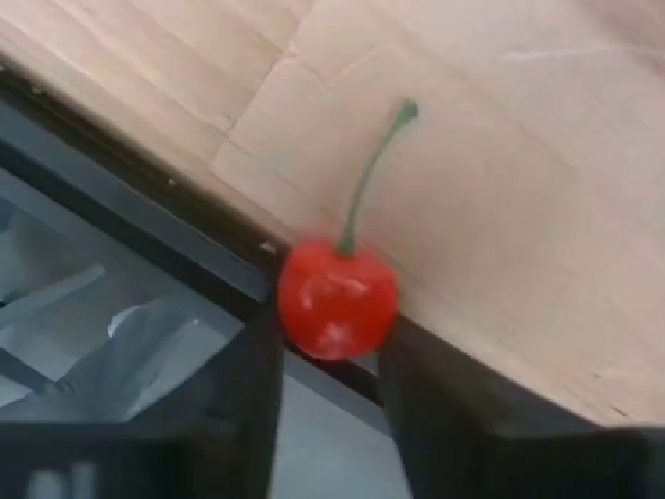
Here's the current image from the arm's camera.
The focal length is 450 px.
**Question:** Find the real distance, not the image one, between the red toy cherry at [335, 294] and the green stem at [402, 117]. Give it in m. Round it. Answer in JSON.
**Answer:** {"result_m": 0.04}

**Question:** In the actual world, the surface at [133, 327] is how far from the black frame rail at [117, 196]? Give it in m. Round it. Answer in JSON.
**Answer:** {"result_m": 0.80}

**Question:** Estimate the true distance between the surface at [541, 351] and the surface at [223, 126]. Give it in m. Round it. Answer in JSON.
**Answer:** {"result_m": 0.10}

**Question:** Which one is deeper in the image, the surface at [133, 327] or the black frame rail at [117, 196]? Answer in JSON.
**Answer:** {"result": "surface at [133, 327]"}

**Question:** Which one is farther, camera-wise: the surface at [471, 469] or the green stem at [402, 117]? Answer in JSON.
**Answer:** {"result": "green stem at [402, 117]"}

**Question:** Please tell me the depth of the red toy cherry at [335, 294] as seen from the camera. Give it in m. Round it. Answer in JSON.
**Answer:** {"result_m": 0.09}

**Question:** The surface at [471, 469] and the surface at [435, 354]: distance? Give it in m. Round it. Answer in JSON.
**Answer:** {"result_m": 0.02}

